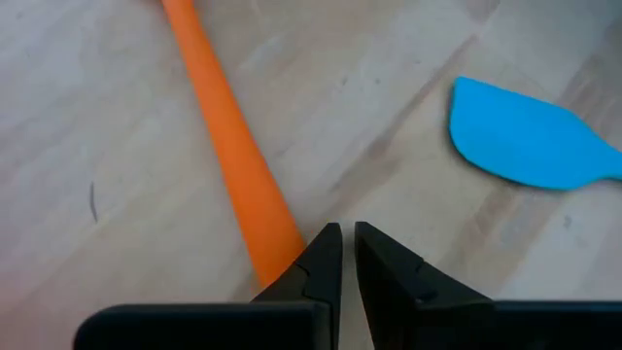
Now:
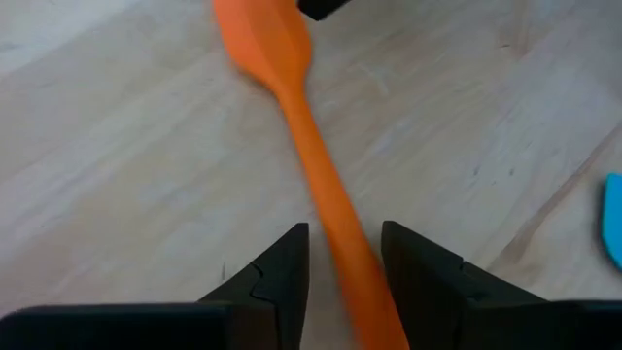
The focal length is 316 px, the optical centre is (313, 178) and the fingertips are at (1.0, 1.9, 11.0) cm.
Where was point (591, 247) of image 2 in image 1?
[441, 141]
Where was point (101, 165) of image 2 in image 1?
out of view
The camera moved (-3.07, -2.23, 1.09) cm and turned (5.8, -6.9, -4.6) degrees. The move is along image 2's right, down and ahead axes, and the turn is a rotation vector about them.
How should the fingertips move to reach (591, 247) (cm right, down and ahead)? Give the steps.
In image 1: (441, 141)
Lens distortion: small
With the camera's turn undone = (441, 141) rotated by (-5.8, 6.9, 4.6) degrees = (488, 184)
Parallax in x = 488 − 591 = -103 px
Pixels from centre = 488 − 313 = 175 px
Depth = (focal length × move right − pixels from centre × move ahead) ÷ parallax = (316 × (-3.07) − 175 × 1.09) ÷ (-103) = (-970.12 − 190.75) ÷ (-103) = -1160.87 ÷ (-103) = 11.3 cm
Right of the camera ≈ 10.1 cm
Down from the camera ≈ 2.5 cm
From the fingertips = (right, down, depth) − fingertips = (10.1, 2.5, 11.3) − (1.0, 1.9, 11.0) = (9.1, 0.6, 0.3) cm
Is that point where the fingertips would close? no
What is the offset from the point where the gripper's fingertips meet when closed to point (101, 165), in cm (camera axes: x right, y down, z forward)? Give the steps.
In image 1: out of view, so can't triangulate
Depth ≈ 12.1 cm
Right of the camera = (x − centre x) × depth ÷ focal length = (101 − 313) × 12.1 ÷ 316 = -8.1 cm
Down from the camera = (y − centre y) × depth ÷ focal length = (165 − 178) × 12.1 ÷ 316 = -0.5 cm
From the fingertips = (right, down, depth) − fingertips = (-8.1, -0.5, 12.1) − (1.0, 1.9, 11.0) = (-9.1, -2.4, 1.1) cm
Is that point where the fingertips would close? no
